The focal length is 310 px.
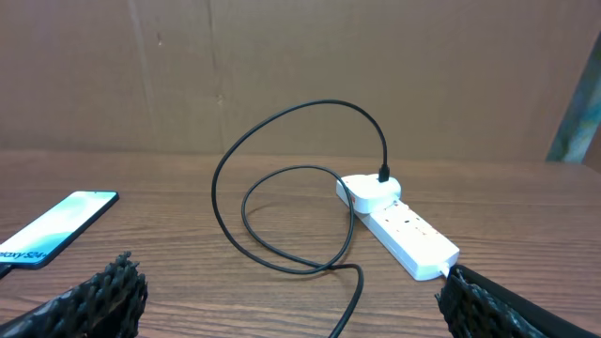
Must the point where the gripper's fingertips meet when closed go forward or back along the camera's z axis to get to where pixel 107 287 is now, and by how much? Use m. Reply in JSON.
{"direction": "back", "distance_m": 0.020}

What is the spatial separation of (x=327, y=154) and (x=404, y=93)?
0.623ft

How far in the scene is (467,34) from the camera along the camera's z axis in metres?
0.522

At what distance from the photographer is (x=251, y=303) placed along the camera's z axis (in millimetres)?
302

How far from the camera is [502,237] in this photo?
396mm

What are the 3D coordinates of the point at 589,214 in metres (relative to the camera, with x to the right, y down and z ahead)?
(0.428, 0.069, 0.444)

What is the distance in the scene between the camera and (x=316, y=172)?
565 mm

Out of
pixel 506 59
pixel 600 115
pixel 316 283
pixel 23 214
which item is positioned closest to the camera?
pixel 316 283

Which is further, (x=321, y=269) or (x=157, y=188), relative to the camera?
(x=157, y=188)

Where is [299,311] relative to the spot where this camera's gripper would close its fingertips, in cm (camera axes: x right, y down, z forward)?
(0.2, 10.4, 20.0)

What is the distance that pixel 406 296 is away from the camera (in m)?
0.311

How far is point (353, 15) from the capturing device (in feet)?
1.706

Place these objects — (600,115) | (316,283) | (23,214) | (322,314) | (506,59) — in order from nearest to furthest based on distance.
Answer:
1. (322,314)
2. (316,283)
3. (23,214)
4. (506,59)
5. (600,115)

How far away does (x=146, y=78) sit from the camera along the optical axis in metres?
0.587

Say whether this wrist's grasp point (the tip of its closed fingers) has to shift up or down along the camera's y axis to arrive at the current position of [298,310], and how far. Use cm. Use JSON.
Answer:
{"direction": "down", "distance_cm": 10.4}

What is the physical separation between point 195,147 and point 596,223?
2.241 feet

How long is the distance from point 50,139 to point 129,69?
0.265 meters

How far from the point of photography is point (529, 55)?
532mm

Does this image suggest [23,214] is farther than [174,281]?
Yes

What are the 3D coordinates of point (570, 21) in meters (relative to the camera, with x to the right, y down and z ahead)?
(0.455, -0.244, 0.504)

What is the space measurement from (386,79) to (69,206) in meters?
0.559

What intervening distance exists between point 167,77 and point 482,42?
0.577 metres

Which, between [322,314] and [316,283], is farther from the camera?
[316,283]

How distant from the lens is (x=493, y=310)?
0.239 feet

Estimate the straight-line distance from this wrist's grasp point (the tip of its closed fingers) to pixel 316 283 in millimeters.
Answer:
249

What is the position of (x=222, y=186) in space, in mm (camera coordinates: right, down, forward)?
(-128, 32, 517)

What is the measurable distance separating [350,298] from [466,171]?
0.393m
